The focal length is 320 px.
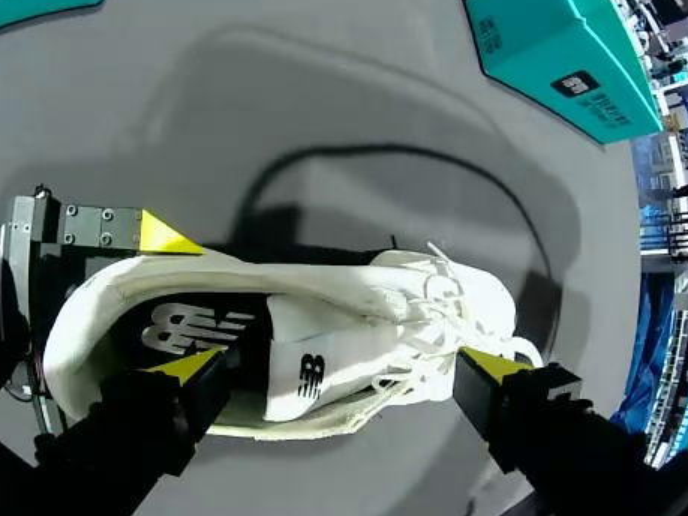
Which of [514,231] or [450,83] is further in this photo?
[514,231]

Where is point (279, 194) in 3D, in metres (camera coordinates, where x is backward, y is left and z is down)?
(-0.210, 0.044, -0.043)

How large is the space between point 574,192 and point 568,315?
175 millimetres

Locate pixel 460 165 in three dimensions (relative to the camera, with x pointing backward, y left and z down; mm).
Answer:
(-272, -109, -84)

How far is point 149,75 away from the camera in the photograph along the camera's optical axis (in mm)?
171

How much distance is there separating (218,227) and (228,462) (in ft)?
0.573

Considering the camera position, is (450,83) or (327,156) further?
(450,83)

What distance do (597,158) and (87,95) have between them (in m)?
0.690

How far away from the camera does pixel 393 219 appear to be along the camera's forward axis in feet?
0.798

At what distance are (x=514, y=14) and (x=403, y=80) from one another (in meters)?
0.162

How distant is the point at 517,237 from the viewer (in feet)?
0.995

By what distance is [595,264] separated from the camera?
15.47 inches

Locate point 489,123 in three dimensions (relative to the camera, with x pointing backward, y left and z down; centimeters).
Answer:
(-29.1, -15.5, -14.0)

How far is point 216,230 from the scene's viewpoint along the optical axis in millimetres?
194

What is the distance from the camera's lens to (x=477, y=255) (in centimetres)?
27.9

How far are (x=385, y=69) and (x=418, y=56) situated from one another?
4.9 cm

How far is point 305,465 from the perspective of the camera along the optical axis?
0.704ft

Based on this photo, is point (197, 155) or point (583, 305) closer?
point (197, 155)

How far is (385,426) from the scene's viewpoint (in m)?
0.242

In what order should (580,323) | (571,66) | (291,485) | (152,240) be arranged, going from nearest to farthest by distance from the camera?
(152,240), (291,485), (571,66), (580,323)

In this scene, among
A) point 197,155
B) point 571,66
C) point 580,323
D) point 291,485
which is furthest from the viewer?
point 580,323

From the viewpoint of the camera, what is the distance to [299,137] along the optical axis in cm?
21.5
